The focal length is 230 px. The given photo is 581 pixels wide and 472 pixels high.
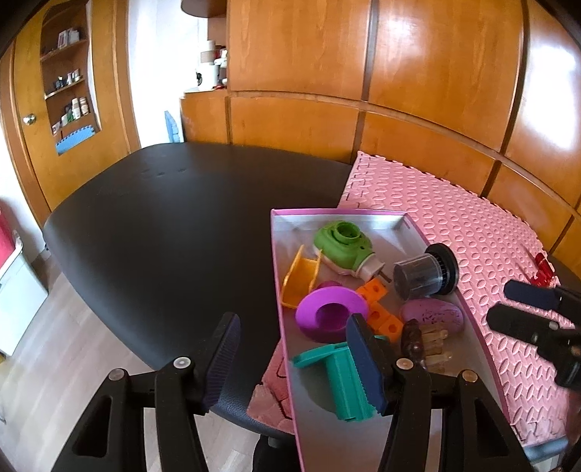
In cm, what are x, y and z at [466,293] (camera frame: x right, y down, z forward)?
(23.1, 7.0, 23.7)

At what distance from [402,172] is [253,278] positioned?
42.0 cm

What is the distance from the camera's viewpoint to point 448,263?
19.9 centimetres

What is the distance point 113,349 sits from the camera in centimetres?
62.8

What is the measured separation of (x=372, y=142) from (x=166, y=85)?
1372 millimetres

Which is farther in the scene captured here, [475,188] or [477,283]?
[475,188]

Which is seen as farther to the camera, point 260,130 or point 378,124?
point 260,130

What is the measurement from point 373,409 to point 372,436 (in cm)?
3.9

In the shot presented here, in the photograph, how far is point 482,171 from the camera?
0.44m

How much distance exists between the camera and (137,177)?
52.3 cm

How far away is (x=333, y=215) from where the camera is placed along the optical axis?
288 millimetres

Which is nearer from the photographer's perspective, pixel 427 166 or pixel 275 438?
pixel 275 438

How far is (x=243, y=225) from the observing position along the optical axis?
356 mm

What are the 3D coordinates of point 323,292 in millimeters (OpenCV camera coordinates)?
(24, 41, 167)

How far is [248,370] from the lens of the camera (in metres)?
0.19

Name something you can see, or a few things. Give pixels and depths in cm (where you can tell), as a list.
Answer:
- black table (161, 225): 36.0 cm
- brown pegged brush (419, 341): 13.3 cm
- pink foam mat (446, 222): 35.6 cm
- pink-rimmed tray (278, 279)
- purple spool (328, 311): 17.8 cm
- dark cylinder (421, 275): 19.7 cm

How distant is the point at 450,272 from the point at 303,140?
0.52 m

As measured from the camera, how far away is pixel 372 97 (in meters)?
0.47
